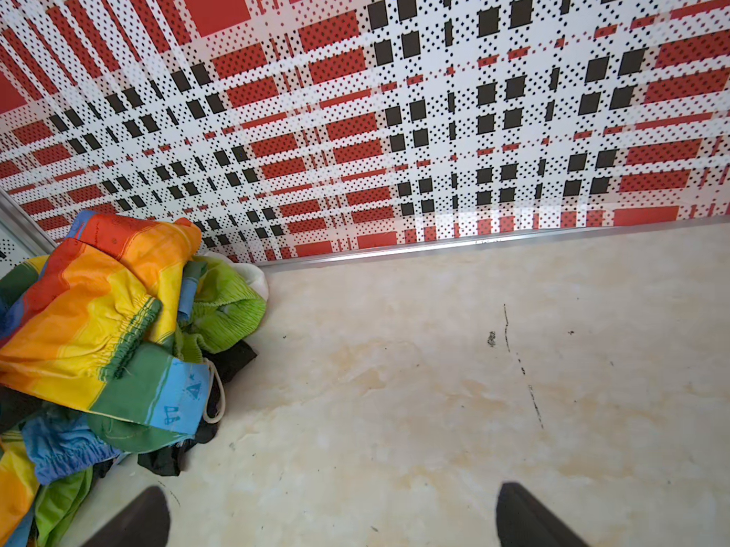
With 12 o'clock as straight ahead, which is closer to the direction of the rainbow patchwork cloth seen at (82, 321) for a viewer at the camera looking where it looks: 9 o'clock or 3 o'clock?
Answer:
9 o'clock.
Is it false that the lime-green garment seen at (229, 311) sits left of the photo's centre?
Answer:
No.
